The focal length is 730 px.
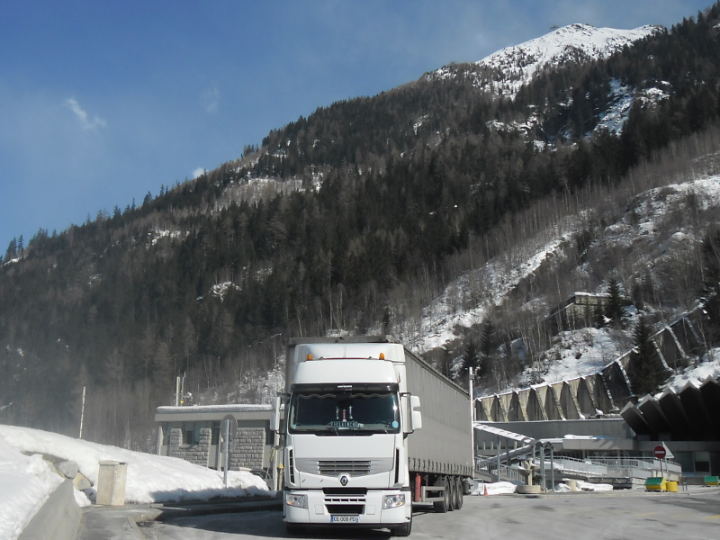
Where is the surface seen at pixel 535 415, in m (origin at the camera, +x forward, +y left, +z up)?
(67.56, -15.86, -13.22)

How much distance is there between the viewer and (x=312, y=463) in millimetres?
12194

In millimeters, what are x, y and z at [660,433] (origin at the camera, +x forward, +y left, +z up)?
(51620, -20626, -11255)

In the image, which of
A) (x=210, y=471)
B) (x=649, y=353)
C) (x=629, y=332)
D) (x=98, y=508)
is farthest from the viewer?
(x=629, y=332)

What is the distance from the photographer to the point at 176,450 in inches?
1633

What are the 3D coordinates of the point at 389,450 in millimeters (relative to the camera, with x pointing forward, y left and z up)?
(12305, -481, -3018)

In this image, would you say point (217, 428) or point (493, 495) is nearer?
point (493, 495)

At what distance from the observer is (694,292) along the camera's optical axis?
268 feet

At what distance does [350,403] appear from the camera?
41.8 feet

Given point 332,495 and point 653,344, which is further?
point 653,344

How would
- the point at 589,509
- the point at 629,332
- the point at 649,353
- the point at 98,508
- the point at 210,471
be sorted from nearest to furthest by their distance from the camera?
the point at 98,508
the point at 589,509
the point at 210,471
the point at 649,353
the point at 629,332

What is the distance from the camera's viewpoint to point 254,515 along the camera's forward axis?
57.6 feet

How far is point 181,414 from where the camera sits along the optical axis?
137 feet

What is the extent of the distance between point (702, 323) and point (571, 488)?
4443 centimetres

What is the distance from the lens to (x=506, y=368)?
80.4m

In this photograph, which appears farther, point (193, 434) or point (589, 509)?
point (193, 434)

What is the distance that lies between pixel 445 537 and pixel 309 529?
2513mm

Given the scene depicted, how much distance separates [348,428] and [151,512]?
612cm

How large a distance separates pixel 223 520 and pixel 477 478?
30.6m

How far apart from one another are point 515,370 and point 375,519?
70.0m

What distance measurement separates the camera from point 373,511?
1196 cm

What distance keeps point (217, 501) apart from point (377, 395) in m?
10.8

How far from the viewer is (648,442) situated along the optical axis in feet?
170
